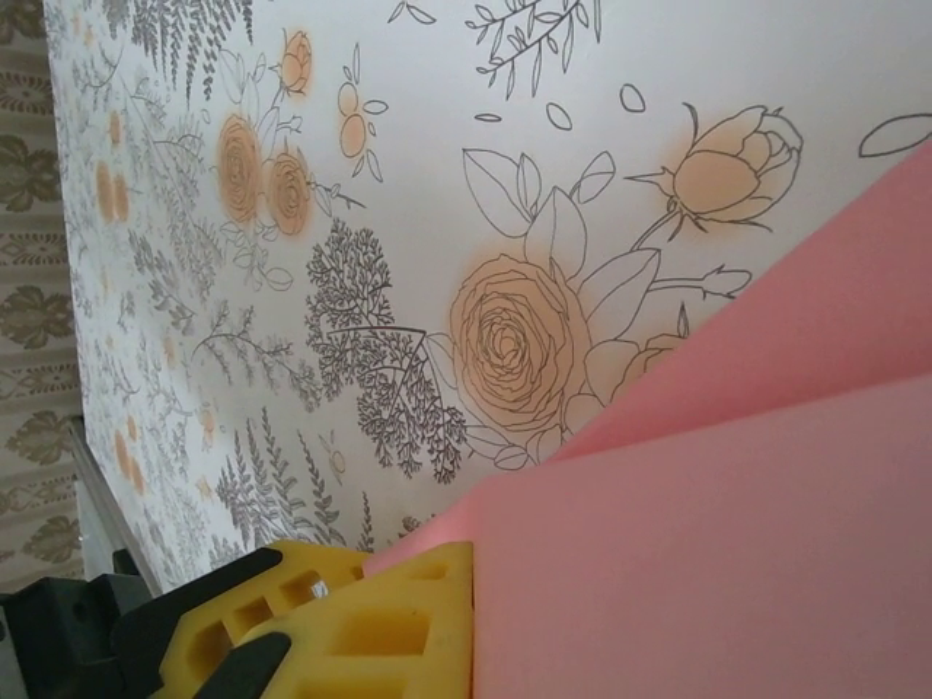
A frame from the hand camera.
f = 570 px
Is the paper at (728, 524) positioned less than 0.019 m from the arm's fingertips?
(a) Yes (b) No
b
